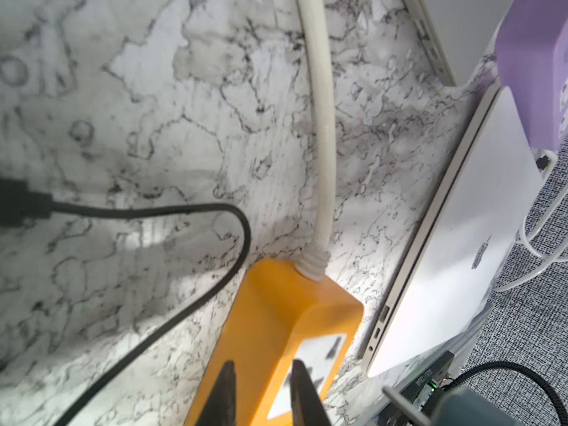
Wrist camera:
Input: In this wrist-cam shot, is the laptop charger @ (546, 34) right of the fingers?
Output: Yep.
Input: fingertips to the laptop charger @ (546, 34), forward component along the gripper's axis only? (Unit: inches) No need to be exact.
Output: 5
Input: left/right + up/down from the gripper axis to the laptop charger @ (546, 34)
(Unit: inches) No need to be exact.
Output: 6 to the right / 4 up
